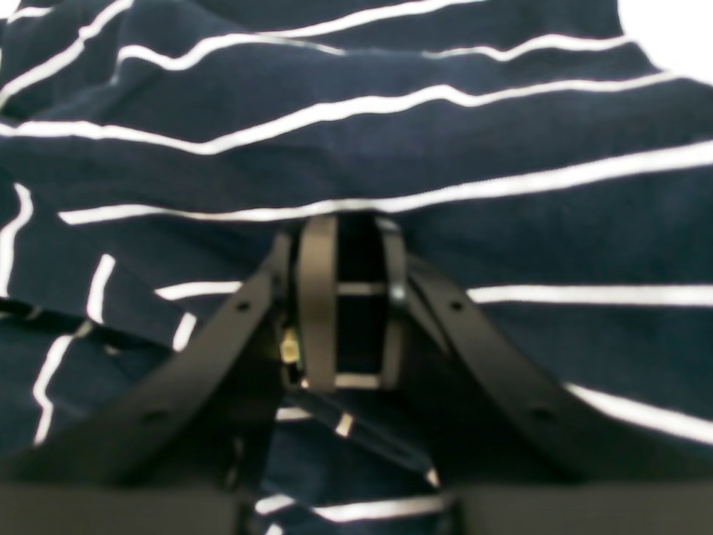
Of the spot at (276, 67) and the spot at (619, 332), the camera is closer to the spot at (619, 332).
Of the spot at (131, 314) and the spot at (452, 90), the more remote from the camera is the spot at (131, 314).
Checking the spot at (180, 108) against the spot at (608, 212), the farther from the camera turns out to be the spot at (180, 108).
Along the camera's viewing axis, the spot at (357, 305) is 9.4 cm out.
